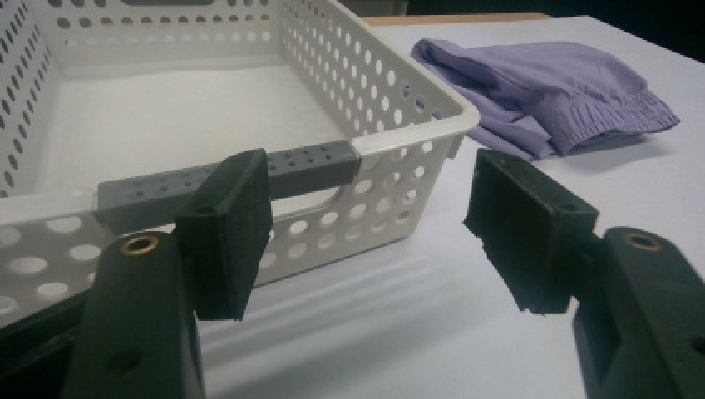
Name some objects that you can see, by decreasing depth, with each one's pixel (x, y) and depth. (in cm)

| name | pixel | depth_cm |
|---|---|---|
| purple folded clothing | [532, 100] | 30.8 |
| white plastic basket | [92, 92] | 28.6 |

